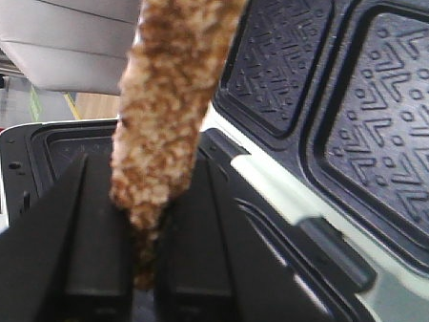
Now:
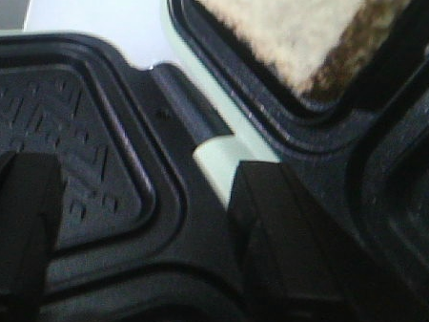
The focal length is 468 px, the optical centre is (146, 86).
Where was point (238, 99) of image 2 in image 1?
[251, 137]
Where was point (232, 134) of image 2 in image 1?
[250, 154]
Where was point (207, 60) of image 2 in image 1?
[234, 123]
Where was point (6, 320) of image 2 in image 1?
on the gripper
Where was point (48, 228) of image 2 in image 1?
on the gripper
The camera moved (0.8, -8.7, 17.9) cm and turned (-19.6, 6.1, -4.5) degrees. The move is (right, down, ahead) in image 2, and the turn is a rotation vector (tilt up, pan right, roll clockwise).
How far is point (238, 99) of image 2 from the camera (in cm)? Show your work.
In image 1: (251, 137)
Lens distortion: small
With the camera's turn undone = (251, 137) rotated by (19.6, -6.1, 4.5) degrees = (203, -19)
Disparity in y = -19 − 99 = -118 px
Pixels from centre = -19 − 86 = -105 px
Depth = (focal length × move down − pixels from centre × move ahead) / disparity = (468 × (-8.7) − (-105) × 17.9) / (-118) = (-4071.6 − (-1879.5)) / (-118) = -2192.1 / (-118) = 18.6 cm
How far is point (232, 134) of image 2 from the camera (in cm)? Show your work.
In image 1: (250, 154)
Lens distortion: small
With the camera's turn undone = (250, 154) rotated by (19.6, -6.1, 4.5) degrees = (200, -2)
Disparity in y = -2 − 134 = -136 px
Pixels from centre = -2 − 86 = -88 px
Depth = (focal length × move down − pixels from centre × move ahead) / disparity = (468 × (-8.7) − (-88) × 17.9) / (-136) = (-4071.6 − (-1575.2)) / (-136) = -2496.4 / (-136) = 18.4 cm
